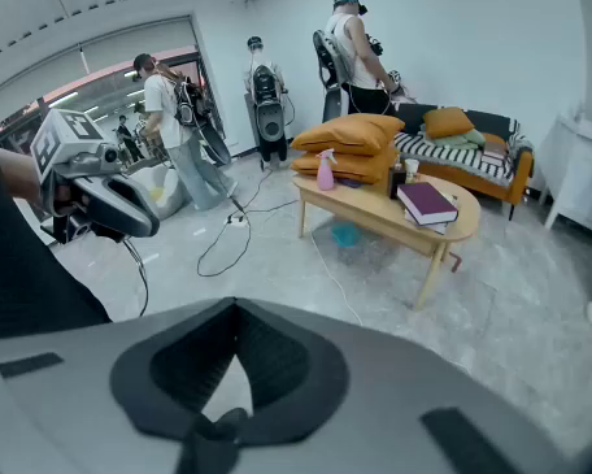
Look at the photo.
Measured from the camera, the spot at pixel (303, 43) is 2.08 m away.
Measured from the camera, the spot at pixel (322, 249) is 1.36 m away.
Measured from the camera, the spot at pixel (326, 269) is 1.23 m away.
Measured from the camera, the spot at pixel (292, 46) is 2.18 m away.
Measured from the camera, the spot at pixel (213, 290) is 1.14 m away.
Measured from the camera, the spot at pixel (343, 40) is 1.04 m away.
